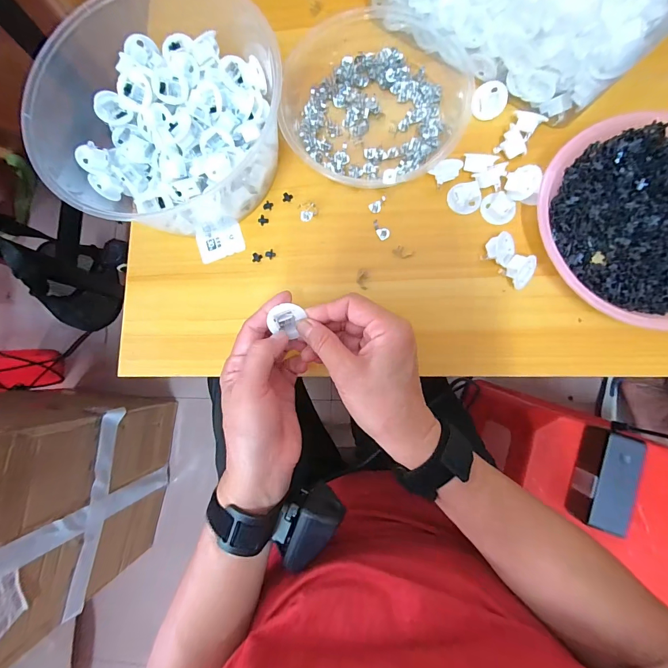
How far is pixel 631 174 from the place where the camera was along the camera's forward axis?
1.080ft

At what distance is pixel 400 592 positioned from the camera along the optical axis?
25.4 centimetres

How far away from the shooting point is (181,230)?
13.86 inches

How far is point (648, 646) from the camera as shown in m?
0.228

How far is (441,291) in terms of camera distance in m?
0.353

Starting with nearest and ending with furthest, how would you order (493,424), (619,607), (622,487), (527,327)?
(619,607) < (527,327) < (622,487) < (493,424)

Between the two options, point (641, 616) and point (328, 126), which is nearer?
point (641, 616)

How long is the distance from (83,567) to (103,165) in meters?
0.665

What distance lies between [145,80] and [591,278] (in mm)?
457

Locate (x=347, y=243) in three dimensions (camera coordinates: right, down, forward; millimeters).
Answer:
(14, -95, 359)

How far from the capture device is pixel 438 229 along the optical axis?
0.355 m

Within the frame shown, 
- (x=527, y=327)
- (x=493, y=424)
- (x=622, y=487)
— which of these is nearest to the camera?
(x=527, y=327)

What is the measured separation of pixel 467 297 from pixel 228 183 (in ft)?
0.873

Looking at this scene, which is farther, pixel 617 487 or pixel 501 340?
pixel 617 487

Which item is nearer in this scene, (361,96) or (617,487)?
(361,96)

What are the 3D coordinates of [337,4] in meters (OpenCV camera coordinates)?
(0.003, -0.387, 0.390)

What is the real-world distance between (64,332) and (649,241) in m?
1.272

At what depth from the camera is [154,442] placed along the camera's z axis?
78.1 cm

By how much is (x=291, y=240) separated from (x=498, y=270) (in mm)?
209

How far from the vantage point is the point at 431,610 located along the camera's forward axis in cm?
24.5

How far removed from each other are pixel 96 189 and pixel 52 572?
1.929 ft

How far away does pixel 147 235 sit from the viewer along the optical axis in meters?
0.386

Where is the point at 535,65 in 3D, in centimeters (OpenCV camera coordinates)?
(18.2, -24.4, 31.2)
